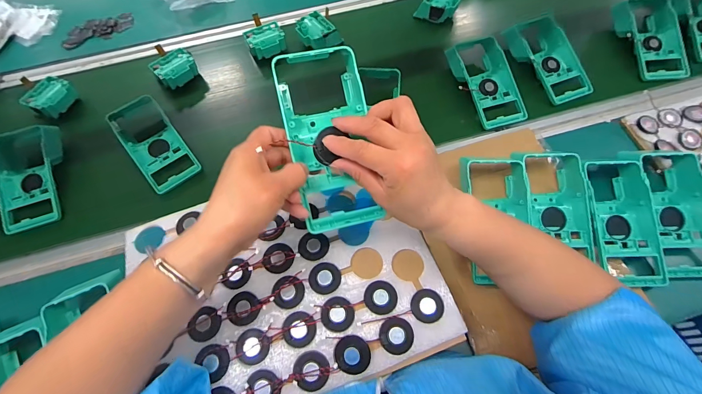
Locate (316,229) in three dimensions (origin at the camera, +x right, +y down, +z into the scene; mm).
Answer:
(-33, 31, 313)

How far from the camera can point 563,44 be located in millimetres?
621

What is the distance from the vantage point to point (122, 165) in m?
0.66

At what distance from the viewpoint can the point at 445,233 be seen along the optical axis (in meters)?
0.30

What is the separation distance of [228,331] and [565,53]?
737mm

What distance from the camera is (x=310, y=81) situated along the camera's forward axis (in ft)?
2.09

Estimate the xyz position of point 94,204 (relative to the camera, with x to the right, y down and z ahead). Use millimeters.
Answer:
(-487, 15, 615)

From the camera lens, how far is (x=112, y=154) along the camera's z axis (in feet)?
2.11

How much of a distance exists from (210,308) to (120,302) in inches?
4.69

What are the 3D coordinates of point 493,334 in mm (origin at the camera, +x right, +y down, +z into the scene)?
(180, 174, 410)

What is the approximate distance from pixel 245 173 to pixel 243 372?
19.8cm

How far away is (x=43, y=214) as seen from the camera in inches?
20.99

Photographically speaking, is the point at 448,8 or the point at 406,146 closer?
the point at 406,146

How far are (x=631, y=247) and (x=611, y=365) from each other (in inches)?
10.40

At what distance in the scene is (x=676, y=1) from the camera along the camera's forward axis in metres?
0.64

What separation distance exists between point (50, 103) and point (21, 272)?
328 mm

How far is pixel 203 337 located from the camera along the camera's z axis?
33.0cm

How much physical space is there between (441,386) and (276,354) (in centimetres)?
15.7

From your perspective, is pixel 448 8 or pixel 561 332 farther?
pixel 448 8

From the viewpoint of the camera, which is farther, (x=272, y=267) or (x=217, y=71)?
(x=217, y=71)

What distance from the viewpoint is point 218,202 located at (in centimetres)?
24.3

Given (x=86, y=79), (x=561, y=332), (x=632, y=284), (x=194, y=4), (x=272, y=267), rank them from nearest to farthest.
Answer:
(x=561, y=332) < (x=272, y=267) < (x=632, y=284) < (x=86, y=79) < (x=194, y=4)

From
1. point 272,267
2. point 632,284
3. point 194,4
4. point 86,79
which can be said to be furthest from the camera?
point 194,4
